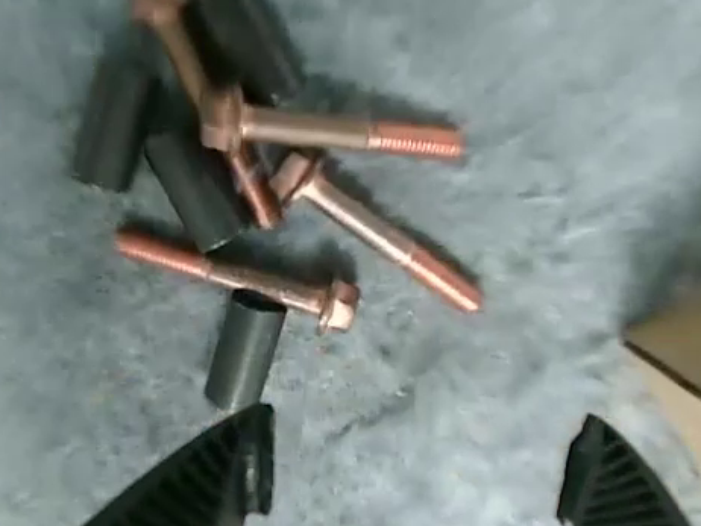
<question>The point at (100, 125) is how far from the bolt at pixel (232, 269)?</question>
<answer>around 5.4 centimetres</answer>
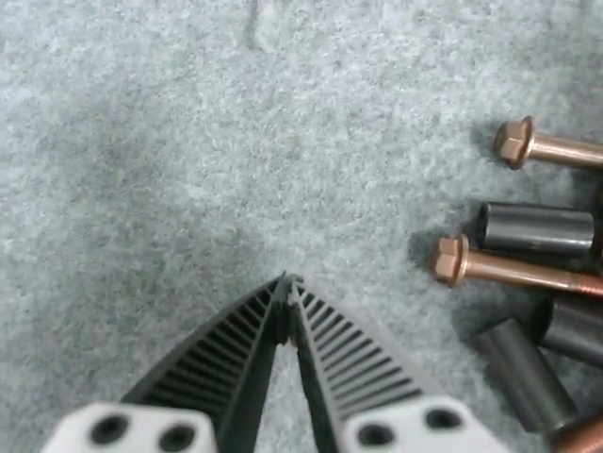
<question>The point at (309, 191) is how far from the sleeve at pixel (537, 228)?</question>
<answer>around 8.8 centimetres</answer>
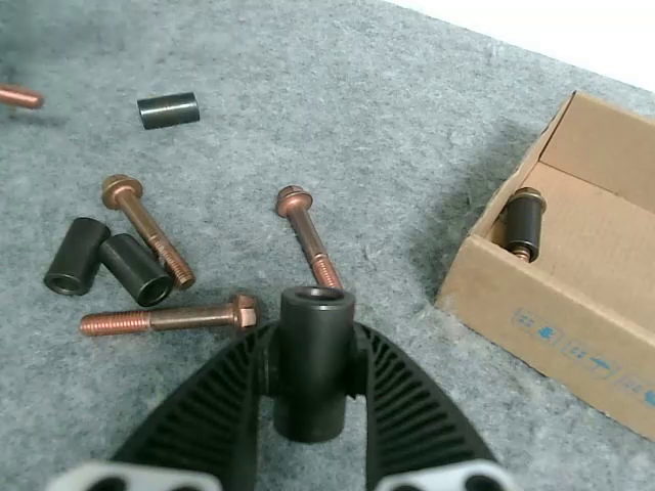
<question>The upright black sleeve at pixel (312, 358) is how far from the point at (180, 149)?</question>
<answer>around 20.0 centimetres</answer>
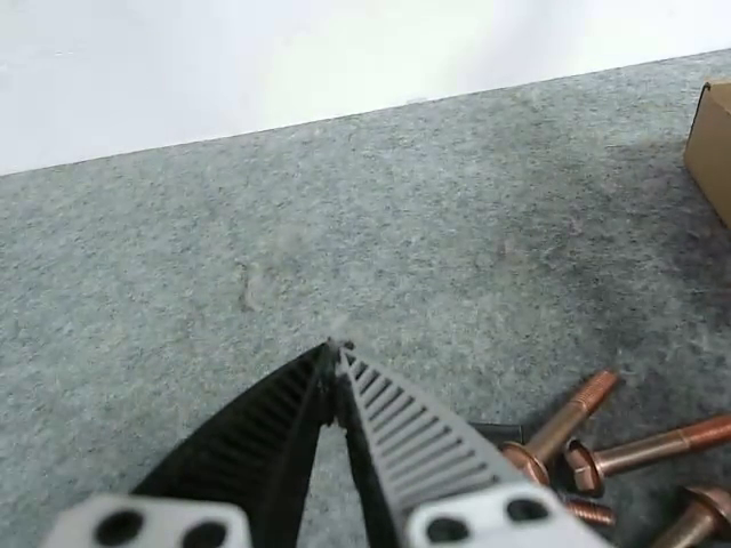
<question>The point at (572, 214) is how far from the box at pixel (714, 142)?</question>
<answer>around 8.0 centimetres</answer>
